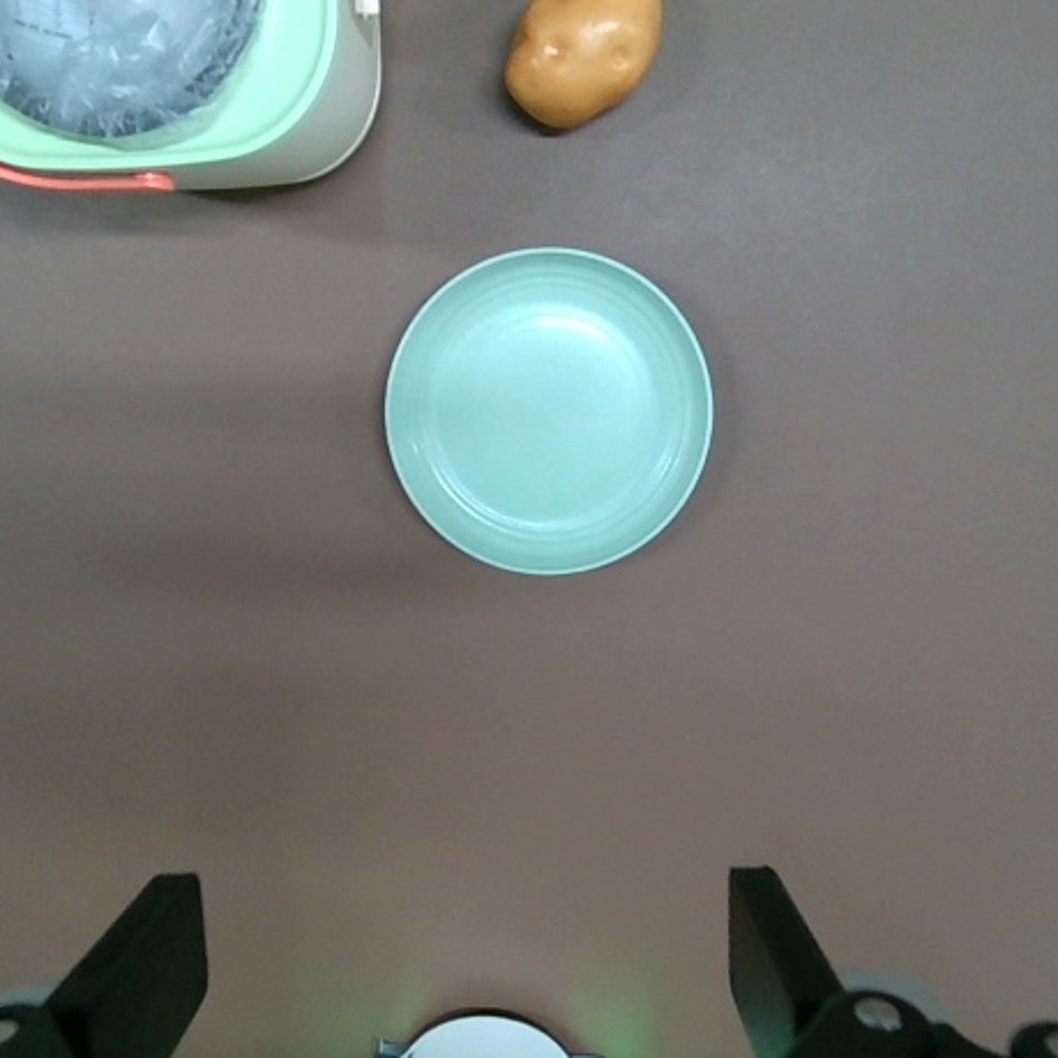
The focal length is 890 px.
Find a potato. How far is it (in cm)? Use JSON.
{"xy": [579, 51], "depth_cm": 45.2}
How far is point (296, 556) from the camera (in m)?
0.583
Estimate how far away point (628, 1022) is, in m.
0.685
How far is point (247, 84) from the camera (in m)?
0.359
